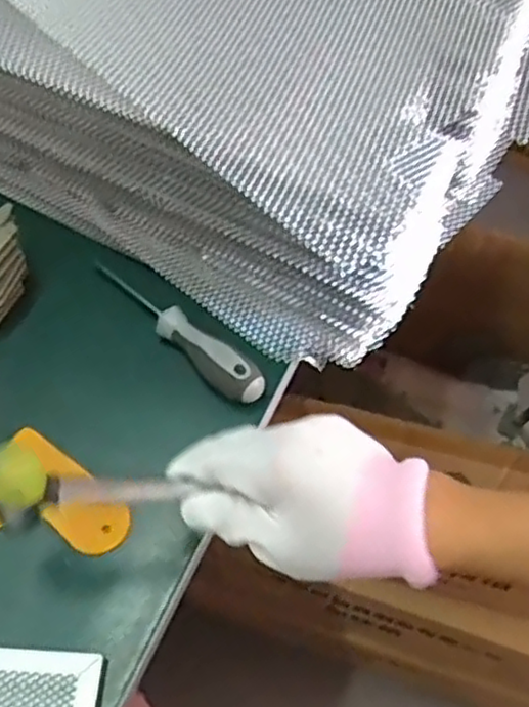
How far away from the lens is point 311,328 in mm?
479

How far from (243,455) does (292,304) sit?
170mm

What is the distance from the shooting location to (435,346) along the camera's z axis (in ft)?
2.653

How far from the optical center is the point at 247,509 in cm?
34.4

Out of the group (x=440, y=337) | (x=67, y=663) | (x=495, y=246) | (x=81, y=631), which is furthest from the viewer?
(x=440, y=337)

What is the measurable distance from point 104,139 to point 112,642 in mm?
319

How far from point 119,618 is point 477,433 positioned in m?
0.482

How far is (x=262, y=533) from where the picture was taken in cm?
33.8

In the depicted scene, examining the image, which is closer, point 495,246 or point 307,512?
point 307,512

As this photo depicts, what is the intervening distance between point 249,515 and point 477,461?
259 millimetres

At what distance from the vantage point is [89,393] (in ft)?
1.633

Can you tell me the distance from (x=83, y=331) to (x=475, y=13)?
34.6cm

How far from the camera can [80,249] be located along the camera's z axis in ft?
1.745

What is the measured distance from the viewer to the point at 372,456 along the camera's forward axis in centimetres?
35.4

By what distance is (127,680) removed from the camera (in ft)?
1.313

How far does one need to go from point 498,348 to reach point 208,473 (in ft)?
1.709

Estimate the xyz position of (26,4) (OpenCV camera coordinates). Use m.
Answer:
(-0.153, -0.224, 0.469)

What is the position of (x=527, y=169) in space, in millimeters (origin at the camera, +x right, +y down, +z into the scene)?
(553, -386, 1490)

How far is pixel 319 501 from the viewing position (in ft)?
1.068

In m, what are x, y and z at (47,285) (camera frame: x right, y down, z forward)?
(-0.154, -0.049, 0.522)

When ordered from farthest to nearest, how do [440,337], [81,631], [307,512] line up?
1. [440,337]
2. [81,631]
3. [307,512]

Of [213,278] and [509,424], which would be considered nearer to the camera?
[213,278]

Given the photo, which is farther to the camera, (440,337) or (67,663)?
(440,337)
